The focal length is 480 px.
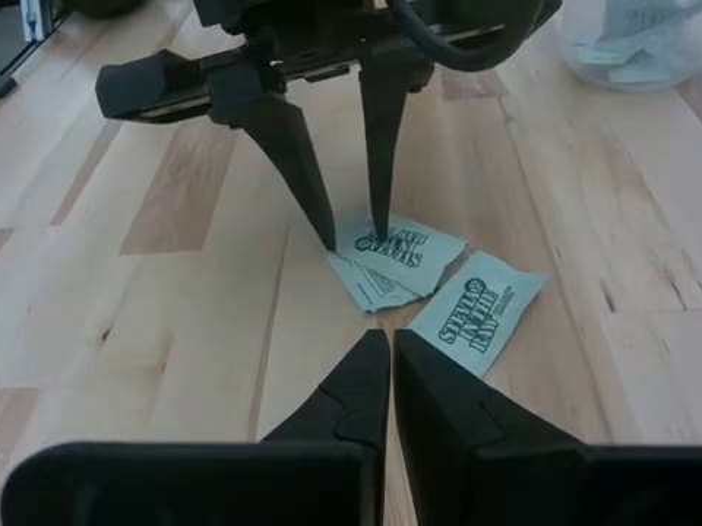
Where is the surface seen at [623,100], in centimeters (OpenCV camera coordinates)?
(15.6, -9.3, 27.5)

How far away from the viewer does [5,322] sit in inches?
8.67

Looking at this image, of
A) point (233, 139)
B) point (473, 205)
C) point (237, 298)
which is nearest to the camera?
point (237, 298)

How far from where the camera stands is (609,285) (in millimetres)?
192

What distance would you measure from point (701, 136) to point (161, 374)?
28.2cm

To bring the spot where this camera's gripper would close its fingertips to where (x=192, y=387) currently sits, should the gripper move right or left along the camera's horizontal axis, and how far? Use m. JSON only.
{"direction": "left", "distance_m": 0.071}

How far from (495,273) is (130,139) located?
24.8 cm

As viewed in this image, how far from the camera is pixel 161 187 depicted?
0.900 ft

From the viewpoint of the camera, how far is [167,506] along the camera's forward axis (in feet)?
0.125

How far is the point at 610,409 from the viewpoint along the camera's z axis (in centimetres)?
16.0

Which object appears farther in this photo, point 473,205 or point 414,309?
point 473,205

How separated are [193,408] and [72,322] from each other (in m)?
0.081

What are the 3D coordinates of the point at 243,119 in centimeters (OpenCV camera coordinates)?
(-4.3, -5.7, 19.2)

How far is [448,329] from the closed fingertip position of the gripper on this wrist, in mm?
83

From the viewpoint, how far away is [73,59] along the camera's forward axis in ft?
1.364

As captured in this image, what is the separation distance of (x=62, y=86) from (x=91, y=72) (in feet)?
0.087

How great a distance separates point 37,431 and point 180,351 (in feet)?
0.194

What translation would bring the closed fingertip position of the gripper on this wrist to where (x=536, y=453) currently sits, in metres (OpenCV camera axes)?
(0.008, -0.002, -0.064)

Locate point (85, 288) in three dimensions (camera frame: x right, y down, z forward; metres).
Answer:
(-0.127, 0.012, 0.228)

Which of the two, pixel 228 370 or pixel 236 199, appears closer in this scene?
pixel 228 370

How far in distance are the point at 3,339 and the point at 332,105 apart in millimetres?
220

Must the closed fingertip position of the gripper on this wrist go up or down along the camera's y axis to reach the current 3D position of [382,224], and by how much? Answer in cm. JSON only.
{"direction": "up", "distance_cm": 3.7}

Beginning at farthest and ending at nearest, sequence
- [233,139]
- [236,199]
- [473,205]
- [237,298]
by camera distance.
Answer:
[233,139], [236,199], [473,205], [237,298]

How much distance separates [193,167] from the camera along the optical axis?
284 millimetres

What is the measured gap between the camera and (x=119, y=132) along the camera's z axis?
32.2cm

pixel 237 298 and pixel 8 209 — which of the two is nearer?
pixel 237 298

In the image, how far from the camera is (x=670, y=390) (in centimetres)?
16.2
